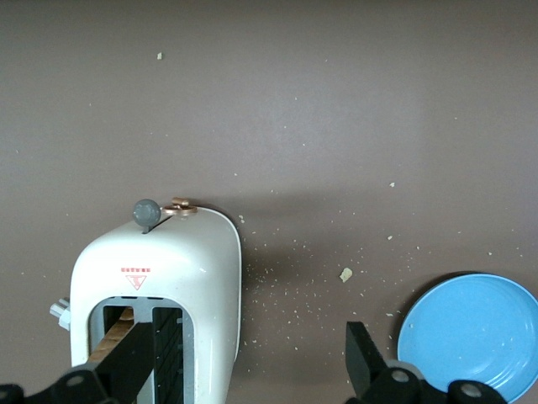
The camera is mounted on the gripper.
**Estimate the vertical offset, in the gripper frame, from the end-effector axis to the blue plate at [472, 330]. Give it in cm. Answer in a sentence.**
The gripper's vertical error to the blue plate, expressed in its own frame, is 13.2 cm down.

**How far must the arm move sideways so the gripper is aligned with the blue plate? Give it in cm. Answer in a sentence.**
Laterally, the blue plate lies away from the gripper tips by 28.3 cm to the right.

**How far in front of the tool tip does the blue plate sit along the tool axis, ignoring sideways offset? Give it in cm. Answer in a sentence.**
The remaining forward travel before the fingers are even with the blue plate is 26.6 cm.

